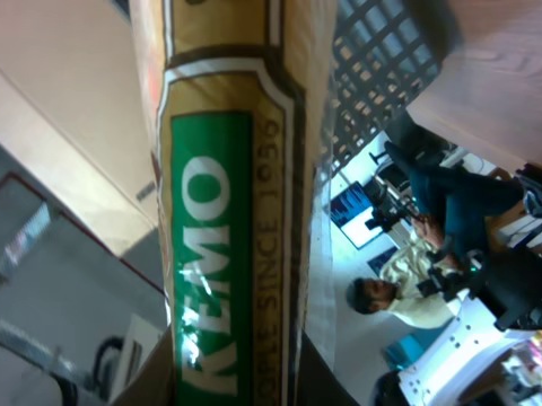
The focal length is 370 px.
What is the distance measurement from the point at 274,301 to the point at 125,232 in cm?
100.7

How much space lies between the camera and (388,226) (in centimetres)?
268.0

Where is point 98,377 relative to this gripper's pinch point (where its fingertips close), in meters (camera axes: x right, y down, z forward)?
(-1.042, 1.033, 2.043)

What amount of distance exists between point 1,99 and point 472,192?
1.952 m

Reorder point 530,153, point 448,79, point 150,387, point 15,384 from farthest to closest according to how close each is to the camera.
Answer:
point 15,384
point 448,79
point 530,153
point 150,387

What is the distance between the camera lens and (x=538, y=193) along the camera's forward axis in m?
0.522

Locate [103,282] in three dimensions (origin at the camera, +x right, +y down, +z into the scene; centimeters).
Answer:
(-148.4, 70.6, 311.1)

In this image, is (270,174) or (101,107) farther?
(101,107)

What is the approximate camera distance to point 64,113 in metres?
0.838

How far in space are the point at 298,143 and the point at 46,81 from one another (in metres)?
0.951

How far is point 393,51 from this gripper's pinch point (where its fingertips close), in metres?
0.432

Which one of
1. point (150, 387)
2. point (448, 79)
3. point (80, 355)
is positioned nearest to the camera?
point (150, 387)

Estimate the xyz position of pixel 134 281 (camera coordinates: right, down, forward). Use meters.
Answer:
(-1.229, 0.709, 3.203)

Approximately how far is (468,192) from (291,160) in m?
2.059

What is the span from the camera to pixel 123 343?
2.340m

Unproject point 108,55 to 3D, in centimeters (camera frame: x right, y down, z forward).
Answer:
(-36.9, -33.6, 79.8)

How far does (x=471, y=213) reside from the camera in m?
1.882

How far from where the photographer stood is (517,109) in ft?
1.530

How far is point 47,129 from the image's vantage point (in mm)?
848

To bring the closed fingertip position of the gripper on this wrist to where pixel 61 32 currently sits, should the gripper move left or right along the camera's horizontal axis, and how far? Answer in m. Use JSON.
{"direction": "left", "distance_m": 0.455}

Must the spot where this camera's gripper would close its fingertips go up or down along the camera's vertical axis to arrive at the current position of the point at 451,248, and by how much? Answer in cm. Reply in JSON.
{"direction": "down", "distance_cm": 19.5}

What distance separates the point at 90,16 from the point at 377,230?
2.573 m

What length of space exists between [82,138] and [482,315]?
87.7 centimetres

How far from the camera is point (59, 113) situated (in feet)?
2.745

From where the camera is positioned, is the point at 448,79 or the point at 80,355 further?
the point at 80,355

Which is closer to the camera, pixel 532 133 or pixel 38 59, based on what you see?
pixel 532 133

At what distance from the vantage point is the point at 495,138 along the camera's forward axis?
575mm
